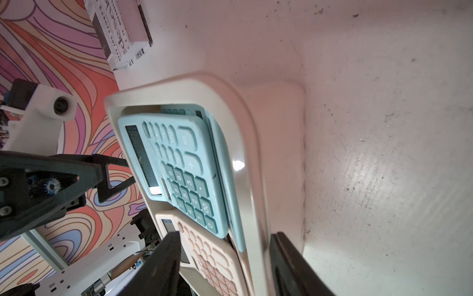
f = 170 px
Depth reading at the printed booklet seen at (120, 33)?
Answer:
~0.323 m
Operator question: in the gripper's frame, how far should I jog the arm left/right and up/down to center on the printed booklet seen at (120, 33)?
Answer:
left by 0.215 m and up by 0.129 m
